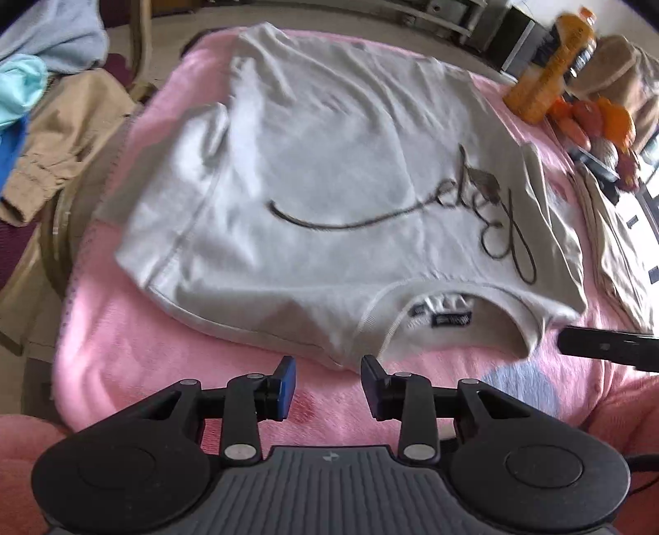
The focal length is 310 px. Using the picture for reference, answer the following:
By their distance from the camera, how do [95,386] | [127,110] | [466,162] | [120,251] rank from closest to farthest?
1. [95,386]
2. [120,251]
3. [127,110]
4. [466,162]

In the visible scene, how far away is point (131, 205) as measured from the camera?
0.21 m

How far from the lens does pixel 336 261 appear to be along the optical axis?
0.780 feet

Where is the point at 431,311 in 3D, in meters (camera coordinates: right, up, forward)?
(0.072, -0.018, 0.208)

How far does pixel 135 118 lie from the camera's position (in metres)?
0.25

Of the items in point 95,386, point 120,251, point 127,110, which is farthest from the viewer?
point 127,110

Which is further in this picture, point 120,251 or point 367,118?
point 367,118

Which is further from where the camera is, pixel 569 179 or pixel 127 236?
pixel 569 179

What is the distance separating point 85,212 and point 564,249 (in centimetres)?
52.9

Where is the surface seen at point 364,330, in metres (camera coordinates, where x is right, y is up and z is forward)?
(0.021, -0.027, 0.186)

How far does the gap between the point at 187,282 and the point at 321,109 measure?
0.24 meters

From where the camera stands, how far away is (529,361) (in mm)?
231

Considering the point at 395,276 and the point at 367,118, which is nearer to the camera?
the point at 395,276

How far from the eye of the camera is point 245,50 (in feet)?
1.14

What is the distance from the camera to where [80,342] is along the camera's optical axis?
165mm

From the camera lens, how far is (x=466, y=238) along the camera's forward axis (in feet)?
0.91

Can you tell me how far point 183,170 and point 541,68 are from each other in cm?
56.3

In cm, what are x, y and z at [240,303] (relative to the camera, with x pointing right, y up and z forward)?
(-6.1, -1.2, 20.0)

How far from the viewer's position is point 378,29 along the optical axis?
1.45 m

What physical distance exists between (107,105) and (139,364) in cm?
26.1

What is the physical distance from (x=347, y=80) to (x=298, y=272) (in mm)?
294

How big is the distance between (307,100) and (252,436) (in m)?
0.35

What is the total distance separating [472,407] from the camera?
7.3cm
